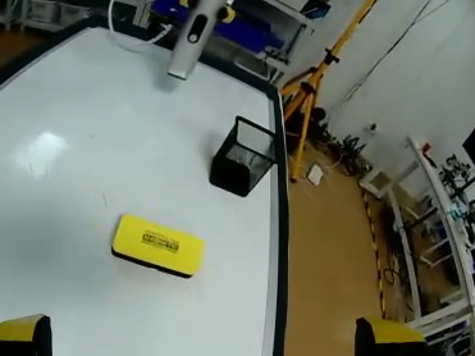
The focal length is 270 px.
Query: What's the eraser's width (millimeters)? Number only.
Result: 50
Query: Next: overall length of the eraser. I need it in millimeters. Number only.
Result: 113
